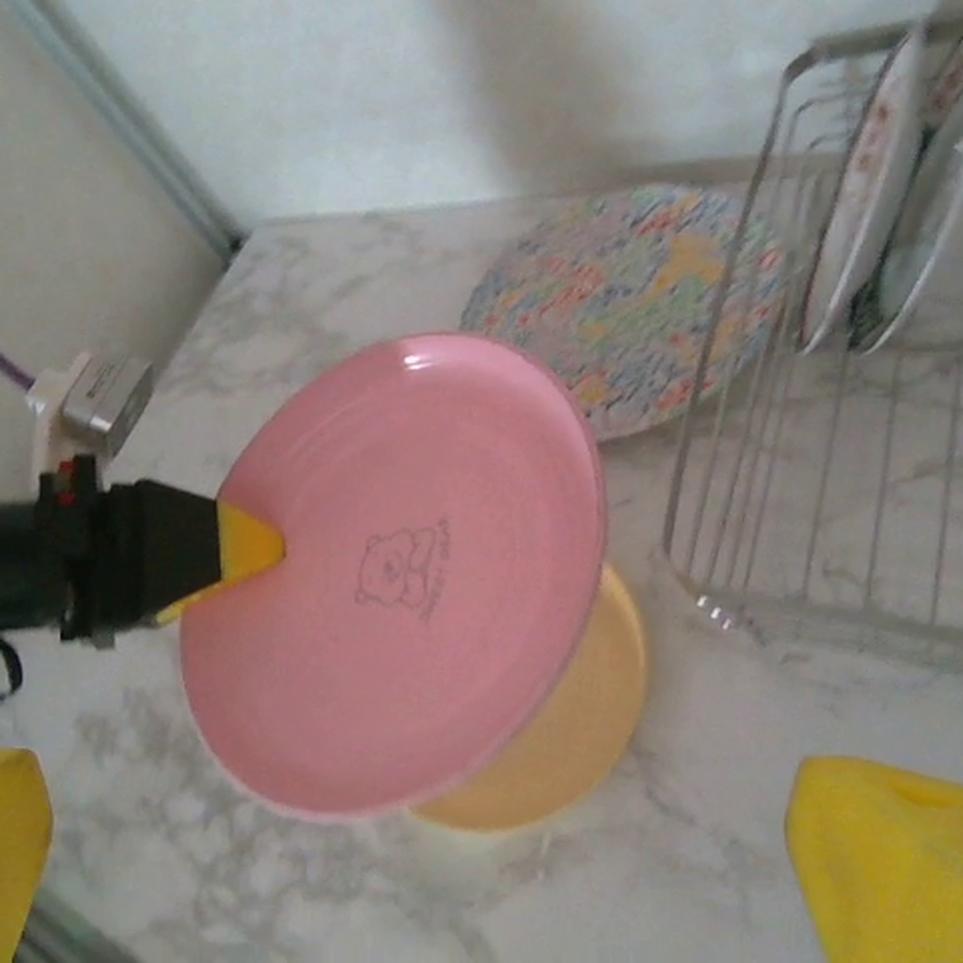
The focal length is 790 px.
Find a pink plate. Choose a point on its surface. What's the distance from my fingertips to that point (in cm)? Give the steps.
Where the fingertips would meet: at (417, 792), depth ≈ 9.3 cm
Pink plate: at (428, 482), depth ≈ 33.6 cm
Ahead = object depth - fingertip depth = 33.6 - 9.3 = 24.3 cm
Right of the fingertips ≈ 0.6 cm
Down from the fingertips ≈ -3.8 cm
Straight-line distance = √(ahead² + right² + down²) = √(24.3² + 0.6² + (-3.8)²) = 24.6 cm
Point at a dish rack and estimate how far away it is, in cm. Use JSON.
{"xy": [861, 502], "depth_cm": 46.5}
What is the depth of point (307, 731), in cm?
30.6
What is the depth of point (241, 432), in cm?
76.9
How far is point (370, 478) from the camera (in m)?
0.358
